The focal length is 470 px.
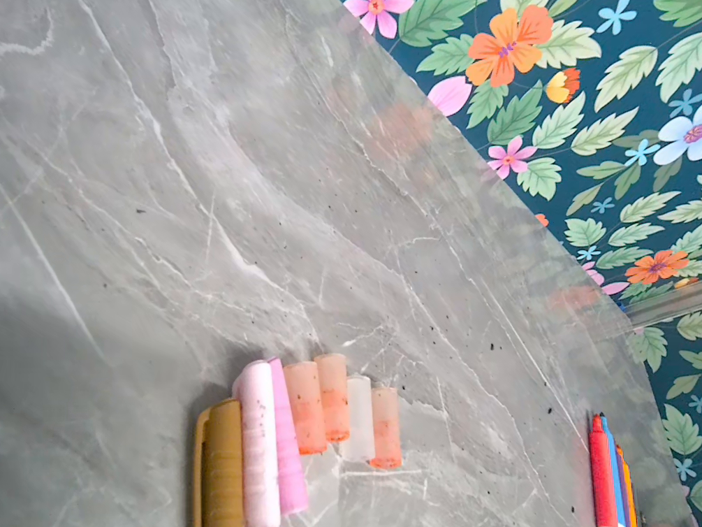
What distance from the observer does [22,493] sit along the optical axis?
4.69 inches

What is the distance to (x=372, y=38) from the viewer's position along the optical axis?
0.43 meters

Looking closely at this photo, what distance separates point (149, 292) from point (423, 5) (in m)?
0.39

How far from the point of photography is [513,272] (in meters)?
0.48

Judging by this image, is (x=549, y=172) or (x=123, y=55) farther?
(x=549, y=172)

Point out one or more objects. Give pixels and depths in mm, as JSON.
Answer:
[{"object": "caps", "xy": [302, 427], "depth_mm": 188}]

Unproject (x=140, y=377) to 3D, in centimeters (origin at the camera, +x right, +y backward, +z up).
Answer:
(-7.3, -15.7, -3.8)

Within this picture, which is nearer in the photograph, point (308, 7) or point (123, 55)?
point (123, 55)

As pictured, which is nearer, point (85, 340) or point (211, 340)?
point (85, 340)

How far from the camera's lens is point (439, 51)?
490mm

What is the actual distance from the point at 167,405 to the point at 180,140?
0.11 meters

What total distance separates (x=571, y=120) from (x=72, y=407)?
0.57 meters

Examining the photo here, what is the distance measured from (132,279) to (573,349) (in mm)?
502

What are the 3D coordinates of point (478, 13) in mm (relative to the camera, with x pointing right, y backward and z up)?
(116, -467, 214)

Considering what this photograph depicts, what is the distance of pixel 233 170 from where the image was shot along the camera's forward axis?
0.23 m

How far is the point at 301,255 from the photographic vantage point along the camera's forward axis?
0.25m

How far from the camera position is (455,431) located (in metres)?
0.29

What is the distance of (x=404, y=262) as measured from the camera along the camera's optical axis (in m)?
0.32
